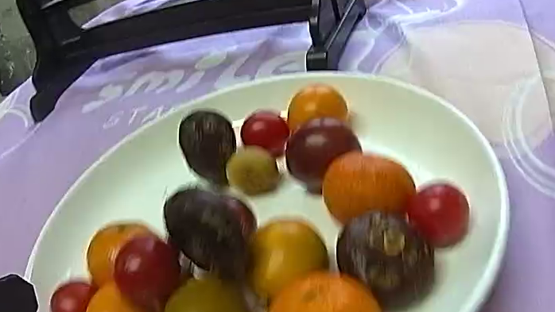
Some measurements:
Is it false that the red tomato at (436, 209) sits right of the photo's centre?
No

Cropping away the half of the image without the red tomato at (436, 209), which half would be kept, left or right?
Right

